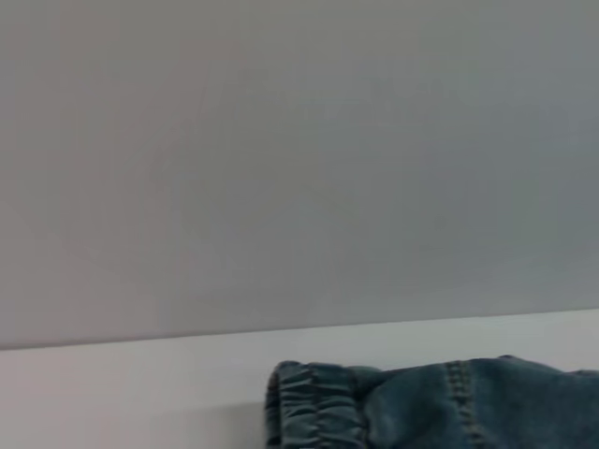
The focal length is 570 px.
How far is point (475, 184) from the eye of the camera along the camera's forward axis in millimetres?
373

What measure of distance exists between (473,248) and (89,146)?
0.263 metres

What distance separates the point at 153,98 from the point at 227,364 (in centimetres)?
18.9

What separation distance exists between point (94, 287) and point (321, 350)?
0.165 meters

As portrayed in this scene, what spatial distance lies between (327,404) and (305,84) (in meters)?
0.177

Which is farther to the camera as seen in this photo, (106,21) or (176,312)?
(176,312)

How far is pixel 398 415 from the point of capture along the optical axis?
30.7 cm

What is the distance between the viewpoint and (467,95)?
33.5 centimetres

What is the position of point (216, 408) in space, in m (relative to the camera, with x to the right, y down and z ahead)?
(-0.049, 0.115, 0.365)

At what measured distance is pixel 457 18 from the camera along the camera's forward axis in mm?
307

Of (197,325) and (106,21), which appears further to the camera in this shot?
(197,325)

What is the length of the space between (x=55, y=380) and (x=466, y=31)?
331 millimetres

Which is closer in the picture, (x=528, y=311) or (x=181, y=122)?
(x=181, y=122)

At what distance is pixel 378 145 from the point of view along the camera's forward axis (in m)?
0.348

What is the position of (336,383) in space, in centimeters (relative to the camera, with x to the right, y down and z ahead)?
(2.5, 8.9, 32.4)

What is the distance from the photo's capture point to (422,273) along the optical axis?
0.415 metres

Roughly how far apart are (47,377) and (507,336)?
32.9cm

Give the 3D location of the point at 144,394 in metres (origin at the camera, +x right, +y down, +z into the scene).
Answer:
(-0.096, 0.108, 0.372)

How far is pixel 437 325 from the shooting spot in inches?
17.40

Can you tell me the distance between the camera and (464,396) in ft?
1.018

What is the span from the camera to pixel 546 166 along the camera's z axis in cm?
37.0
